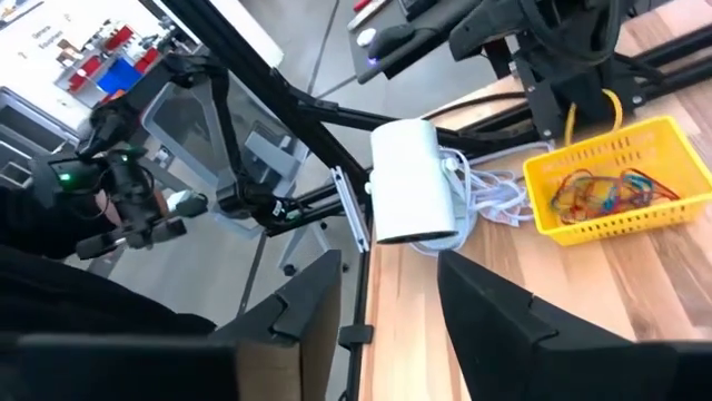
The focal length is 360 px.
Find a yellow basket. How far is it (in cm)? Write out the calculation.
Location: (649, 146)
Edges: (607, 134), (631, 232)
Size in pixels = sqrt((631 - 607)**2 + (232 - 134)**2) = 101 px
Physical size ~ 11.5 cm
Depth = focal length * physical size / size in pixels = 360 * 11.5 / 101 = 41.0 cm
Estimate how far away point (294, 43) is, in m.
4.476
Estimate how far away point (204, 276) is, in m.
2.648
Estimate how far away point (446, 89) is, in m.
2.113
